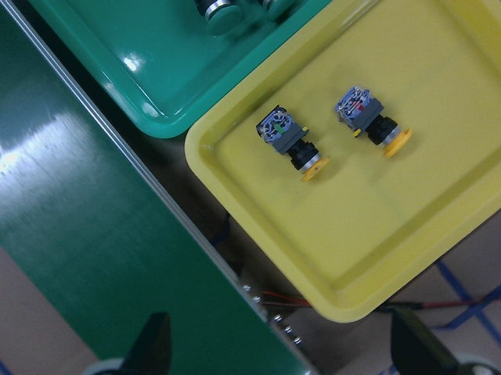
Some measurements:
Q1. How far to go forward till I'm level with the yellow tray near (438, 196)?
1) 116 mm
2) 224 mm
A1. 2

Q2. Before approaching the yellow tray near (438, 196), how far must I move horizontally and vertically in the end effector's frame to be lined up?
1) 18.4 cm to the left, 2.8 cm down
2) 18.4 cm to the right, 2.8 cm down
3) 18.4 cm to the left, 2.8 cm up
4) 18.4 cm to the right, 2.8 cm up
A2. 4

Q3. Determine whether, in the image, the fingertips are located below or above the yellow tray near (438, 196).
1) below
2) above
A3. 1

